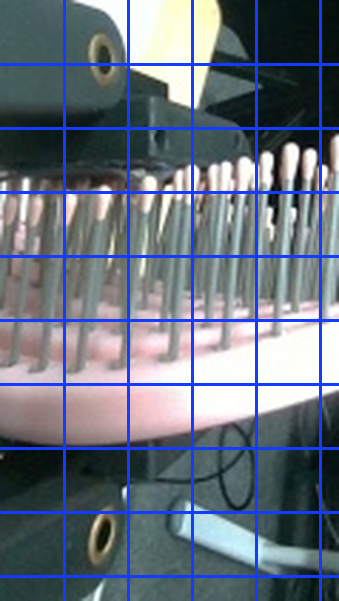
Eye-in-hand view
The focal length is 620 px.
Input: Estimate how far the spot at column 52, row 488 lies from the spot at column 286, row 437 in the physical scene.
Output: 178 centimetres
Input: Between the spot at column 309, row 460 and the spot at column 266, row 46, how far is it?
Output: 115 centimetres
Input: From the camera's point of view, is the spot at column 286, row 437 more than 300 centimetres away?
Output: No
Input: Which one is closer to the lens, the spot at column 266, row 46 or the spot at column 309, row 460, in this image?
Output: The spot at column 266, row 46
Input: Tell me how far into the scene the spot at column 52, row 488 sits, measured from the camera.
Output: 8 centimetres
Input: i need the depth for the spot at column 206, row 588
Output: 146 centimetres
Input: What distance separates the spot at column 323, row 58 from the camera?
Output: 145 centimetres
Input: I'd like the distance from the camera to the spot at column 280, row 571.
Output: 164 centimetres
